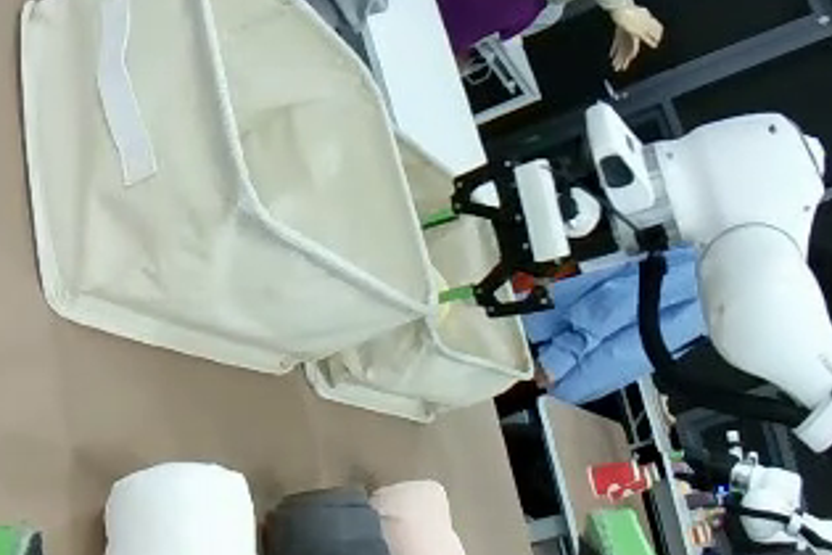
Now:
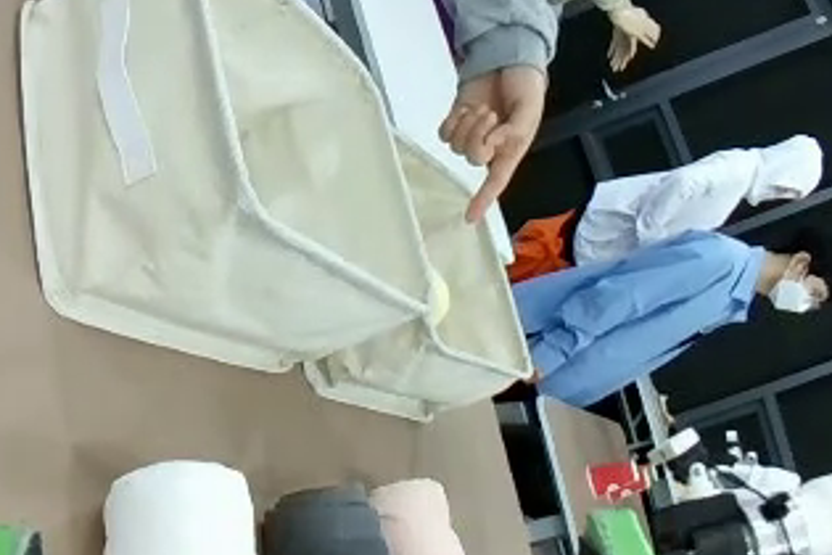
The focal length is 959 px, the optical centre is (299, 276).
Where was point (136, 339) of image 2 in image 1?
[136, 340]
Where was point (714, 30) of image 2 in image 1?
[716, 29]
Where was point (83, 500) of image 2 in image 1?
[84, 502]
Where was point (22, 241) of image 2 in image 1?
[22, 242]
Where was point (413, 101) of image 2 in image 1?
[414, 101]
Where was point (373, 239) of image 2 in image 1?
[374, 239]
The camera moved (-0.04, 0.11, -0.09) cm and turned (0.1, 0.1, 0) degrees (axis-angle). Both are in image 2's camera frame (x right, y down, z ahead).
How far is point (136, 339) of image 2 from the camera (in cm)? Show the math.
In image 1: (136, 340)
Lens distortion: small
Corrected for the turn = (136, 340) rotated by (-0.1, -0.1, 0) degrees = (134, 342)
Parallax in y = 342 - 339 = 3 px, too small to triangulate
Estimated depth ≈ 58.0 cm
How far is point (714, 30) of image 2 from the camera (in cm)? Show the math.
In image 1: (716, 29)
Lens distortion: too large to triangulate
Estimated depth ≈ 414.7 cm
